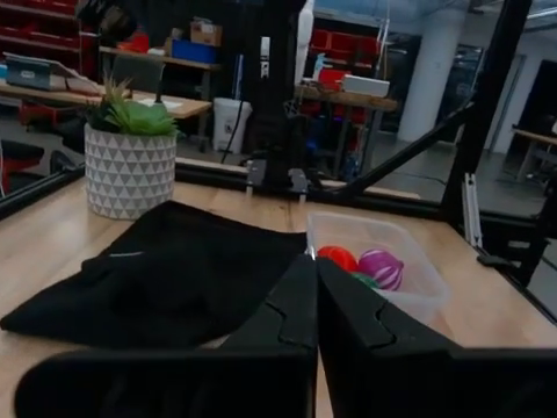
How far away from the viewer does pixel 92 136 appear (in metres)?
0.54

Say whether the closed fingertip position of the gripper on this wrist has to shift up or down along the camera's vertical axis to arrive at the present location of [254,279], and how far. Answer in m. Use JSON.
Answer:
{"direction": "down", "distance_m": 0.060}

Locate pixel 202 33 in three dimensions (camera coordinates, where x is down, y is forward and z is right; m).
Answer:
(-2.044, 4.374, -0.884)

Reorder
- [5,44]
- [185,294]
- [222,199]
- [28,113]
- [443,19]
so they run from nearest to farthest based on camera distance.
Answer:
[185,294] < [222,199] < [28,113] < [5,44] < [443,19]

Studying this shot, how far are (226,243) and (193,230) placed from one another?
0.177ft

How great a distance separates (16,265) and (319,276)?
0.42 meters

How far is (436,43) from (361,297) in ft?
18.45

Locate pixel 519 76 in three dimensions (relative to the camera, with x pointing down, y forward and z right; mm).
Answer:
(-1782, 4987, 3230)

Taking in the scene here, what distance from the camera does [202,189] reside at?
761mm

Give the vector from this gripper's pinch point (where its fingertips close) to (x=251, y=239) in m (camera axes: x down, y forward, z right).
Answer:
(0.023, 0.419, -0.049)

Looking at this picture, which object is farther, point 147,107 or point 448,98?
point 448,98

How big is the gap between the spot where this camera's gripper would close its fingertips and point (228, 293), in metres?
0.28

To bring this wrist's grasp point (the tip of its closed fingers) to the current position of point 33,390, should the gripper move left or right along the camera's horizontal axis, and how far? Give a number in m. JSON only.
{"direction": "left", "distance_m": 0.034}

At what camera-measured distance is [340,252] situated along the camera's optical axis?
0.43m

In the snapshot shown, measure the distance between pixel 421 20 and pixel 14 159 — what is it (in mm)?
4810

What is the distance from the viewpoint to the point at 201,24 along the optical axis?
14.246ft

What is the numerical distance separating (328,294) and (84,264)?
0.37 meters

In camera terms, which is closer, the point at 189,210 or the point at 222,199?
the point at 189,210

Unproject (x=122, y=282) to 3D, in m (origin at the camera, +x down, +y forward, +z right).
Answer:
(0.064, 0.327, -0.136)

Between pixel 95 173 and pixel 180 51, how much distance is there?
4.22m

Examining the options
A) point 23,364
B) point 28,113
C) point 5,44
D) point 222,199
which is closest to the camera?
point 23,364

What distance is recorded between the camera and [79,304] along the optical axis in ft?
0.99

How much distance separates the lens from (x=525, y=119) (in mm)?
5053

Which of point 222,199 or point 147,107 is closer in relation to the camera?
point 147,107

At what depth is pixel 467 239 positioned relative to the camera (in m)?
0.71

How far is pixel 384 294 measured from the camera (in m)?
0.32

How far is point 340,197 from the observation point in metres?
0.81
